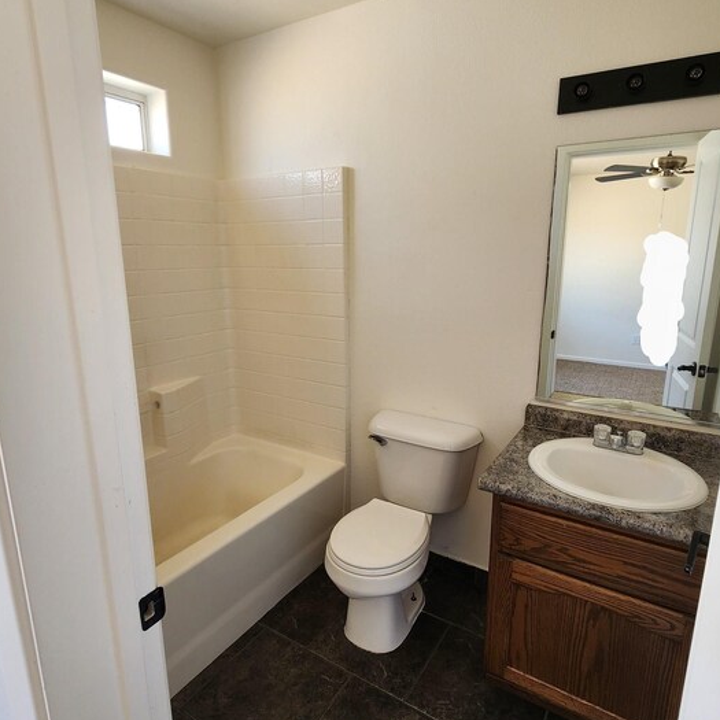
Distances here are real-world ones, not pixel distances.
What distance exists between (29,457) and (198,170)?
2206mm

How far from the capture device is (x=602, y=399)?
5.86 feet

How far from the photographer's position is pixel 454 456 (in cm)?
198

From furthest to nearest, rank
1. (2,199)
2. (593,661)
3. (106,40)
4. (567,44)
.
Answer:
(106,40), (567,44), (593,661), (2,199)

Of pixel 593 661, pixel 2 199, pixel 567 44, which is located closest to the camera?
pixel 2 199

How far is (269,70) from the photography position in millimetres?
2295

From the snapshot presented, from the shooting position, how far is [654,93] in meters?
1.52

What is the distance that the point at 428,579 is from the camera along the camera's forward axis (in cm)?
224

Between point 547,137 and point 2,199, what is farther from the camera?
point 547,137

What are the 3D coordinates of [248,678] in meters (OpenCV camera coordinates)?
(-0.40, 1.14, 1.73)

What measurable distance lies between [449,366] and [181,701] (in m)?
1.56

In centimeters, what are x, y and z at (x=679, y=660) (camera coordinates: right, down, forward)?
(84, 79, 126)

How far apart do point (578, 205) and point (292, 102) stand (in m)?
1.38

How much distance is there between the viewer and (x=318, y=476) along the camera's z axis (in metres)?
2.29

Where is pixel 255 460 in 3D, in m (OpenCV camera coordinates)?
(-0.55, 0.54, 2.59)

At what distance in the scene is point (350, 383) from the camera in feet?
7.77

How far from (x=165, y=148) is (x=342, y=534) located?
1.93 metres

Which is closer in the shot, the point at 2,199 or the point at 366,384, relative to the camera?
the point at 2,199

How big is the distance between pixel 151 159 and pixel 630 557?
2.40 meters

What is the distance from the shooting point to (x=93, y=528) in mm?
633

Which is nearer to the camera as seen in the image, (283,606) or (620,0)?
(620,0)

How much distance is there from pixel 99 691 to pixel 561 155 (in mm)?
1914

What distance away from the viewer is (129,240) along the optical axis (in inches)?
84.2
